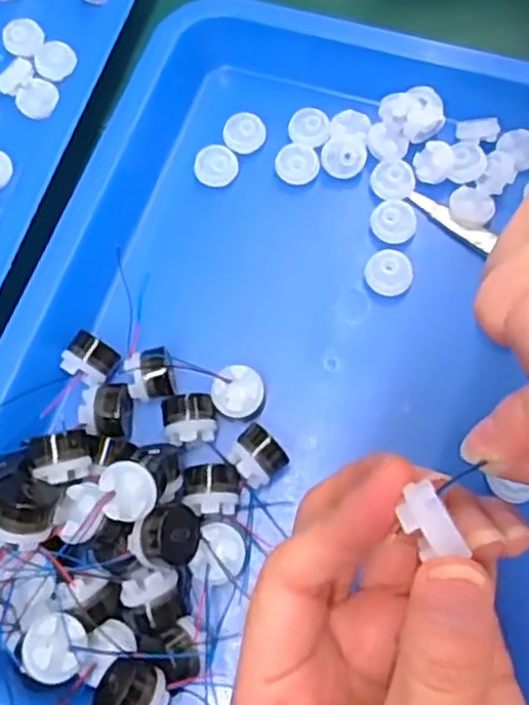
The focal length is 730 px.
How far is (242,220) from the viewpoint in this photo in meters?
0.348

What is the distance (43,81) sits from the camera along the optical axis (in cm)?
36.9

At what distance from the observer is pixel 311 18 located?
34.8 centimetres

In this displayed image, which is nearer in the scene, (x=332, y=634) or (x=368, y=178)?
(x=332, y=634)

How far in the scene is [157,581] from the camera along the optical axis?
0.934 feet

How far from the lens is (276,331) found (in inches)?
13.03

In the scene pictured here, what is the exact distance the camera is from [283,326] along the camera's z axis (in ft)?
1.090

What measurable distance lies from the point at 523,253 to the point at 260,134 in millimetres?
209

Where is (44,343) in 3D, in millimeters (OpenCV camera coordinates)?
(-94, -6, 323)

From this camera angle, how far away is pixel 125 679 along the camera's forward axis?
0.269 metres

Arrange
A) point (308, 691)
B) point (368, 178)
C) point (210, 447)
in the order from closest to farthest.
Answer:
point (308, 691), point (210, 447), point (368, 178)

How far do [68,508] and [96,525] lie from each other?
0.59 inches

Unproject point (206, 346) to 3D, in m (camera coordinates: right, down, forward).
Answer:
(-0.025, -0.004, 0.326)

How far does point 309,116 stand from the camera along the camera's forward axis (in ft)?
1.152

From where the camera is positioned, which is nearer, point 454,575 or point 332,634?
point 454,575

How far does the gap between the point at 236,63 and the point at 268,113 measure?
0.033m

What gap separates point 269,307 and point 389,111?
112 millimetres

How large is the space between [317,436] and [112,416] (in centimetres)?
8.5

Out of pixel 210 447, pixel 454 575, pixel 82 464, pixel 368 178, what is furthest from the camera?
pixel 368 178

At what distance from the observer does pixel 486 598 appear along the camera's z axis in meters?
0.163

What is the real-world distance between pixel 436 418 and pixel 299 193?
0.126 metres

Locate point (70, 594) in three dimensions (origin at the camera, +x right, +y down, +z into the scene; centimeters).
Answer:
(-7.0, 8.5, 28.4)
